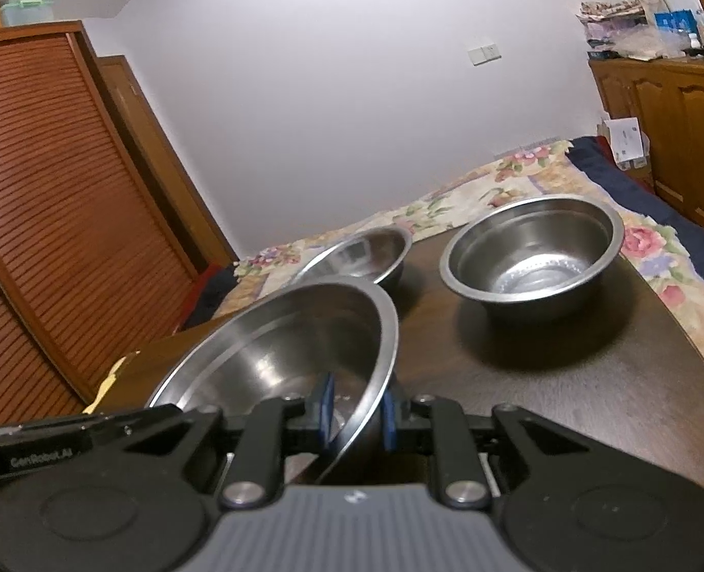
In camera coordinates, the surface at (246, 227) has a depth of 240.7 cm.
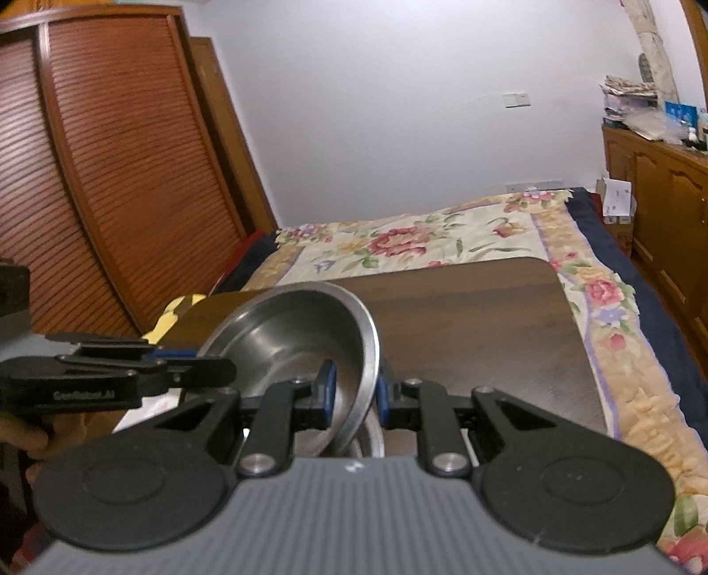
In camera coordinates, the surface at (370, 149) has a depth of 205.4 cm.
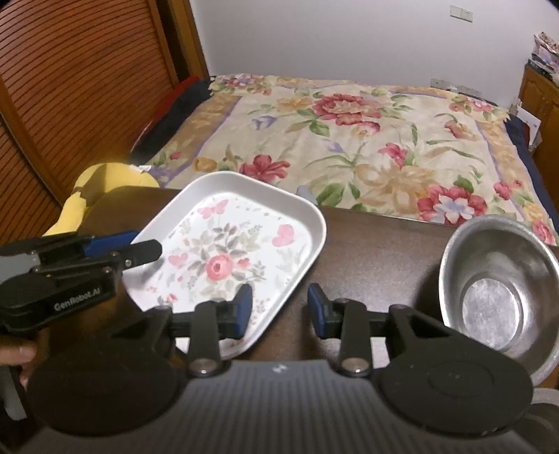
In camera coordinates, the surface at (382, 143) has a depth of 69.1 cm.
